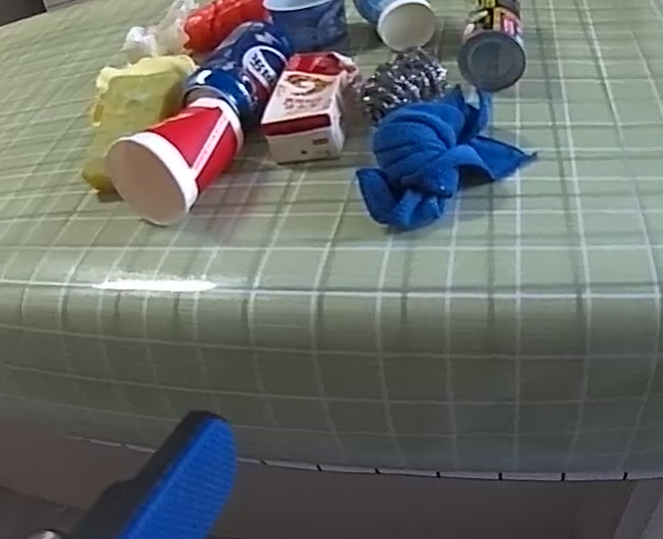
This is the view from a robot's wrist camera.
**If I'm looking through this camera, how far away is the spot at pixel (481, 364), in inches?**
The spot at pixel (481, 364) sits about 12.5 inches away.

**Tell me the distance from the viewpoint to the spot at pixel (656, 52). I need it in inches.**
Approximately 18.0 inches.

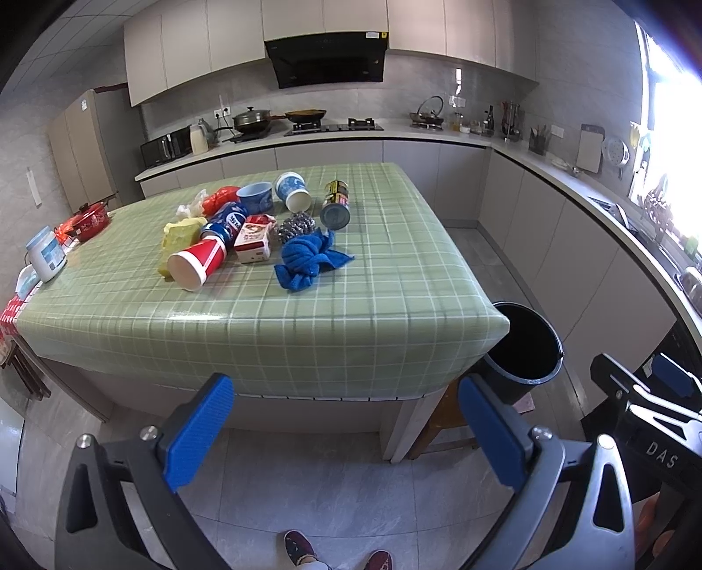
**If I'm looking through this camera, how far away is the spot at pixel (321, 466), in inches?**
The spot at pixel (321, 466) sits about 36.4 inches away.

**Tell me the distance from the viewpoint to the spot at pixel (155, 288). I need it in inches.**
Approximately 15.2 inches.

